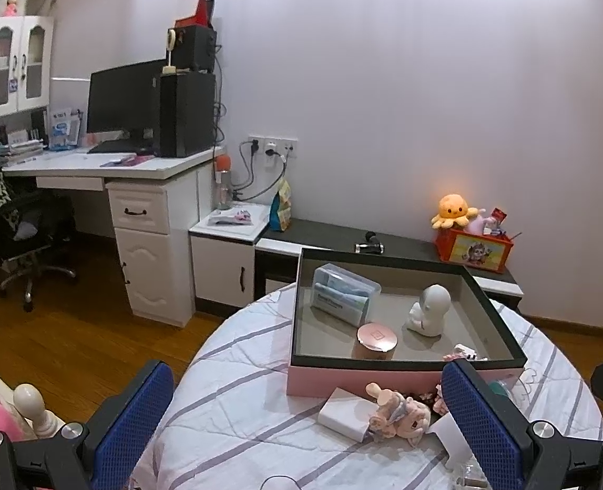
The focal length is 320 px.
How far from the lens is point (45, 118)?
1.62 metres

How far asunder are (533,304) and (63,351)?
97.29 inches

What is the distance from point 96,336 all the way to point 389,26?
1.93 m

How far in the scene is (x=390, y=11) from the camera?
3.739 feet

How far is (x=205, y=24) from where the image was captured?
1135 millimetres

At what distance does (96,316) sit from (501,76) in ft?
7.40

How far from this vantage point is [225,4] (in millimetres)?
1239

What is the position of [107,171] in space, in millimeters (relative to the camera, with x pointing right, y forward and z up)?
(-768, 1101, 303)

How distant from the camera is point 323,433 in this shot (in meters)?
0.27

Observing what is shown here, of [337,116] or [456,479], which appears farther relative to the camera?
[337,116]

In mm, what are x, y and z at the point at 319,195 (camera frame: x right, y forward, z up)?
(88, 1551, 240)

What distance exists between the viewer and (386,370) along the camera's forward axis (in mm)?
297

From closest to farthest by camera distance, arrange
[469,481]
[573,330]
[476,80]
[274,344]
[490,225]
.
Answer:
[469,481], [274,344], [476,80], [490,225], [573,330]

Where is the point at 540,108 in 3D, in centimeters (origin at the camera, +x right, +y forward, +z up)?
(113.8, 114.3, 68.4)

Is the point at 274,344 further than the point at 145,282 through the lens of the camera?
No

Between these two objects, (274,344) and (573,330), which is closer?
(274,344)

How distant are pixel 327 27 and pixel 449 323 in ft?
4.46

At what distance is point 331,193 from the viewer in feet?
5.03

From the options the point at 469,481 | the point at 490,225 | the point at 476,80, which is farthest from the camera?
the point at 490,225

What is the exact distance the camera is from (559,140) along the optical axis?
1173 mm

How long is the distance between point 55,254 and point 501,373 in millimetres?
2256

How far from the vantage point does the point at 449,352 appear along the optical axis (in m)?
0.38

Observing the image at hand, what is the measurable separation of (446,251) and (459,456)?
1.22 metres
